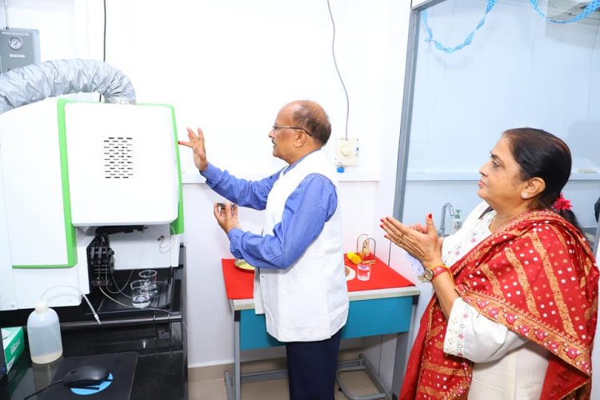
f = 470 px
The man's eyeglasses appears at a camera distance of 5.9 ft.
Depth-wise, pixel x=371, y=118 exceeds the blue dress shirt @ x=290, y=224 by 3.1 ft.
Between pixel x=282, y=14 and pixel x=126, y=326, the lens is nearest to pixel x=126, y=326.
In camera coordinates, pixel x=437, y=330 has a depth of 4.9 ft.
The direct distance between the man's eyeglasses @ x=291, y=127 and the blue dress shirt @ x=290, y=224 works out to 1.3 ft.
